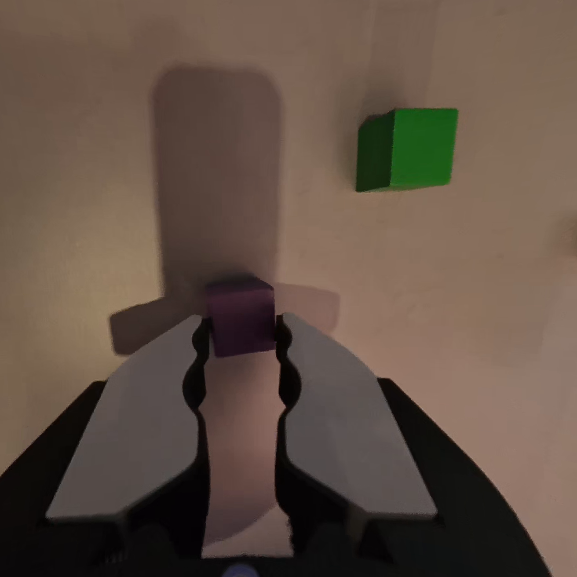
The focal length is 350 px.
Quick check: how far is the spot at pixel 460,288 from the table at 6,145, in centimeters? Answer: 20.2
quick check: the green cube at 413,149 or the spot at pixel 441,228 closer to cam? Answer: green cube at 413,149
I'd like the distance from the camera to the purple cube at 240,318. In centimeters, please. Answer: 13.2
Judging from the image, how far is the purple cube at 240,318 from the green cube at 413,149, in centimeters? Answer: 8.6
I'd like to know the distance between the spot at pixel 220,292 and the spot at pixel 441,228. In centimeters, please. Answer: 11.1
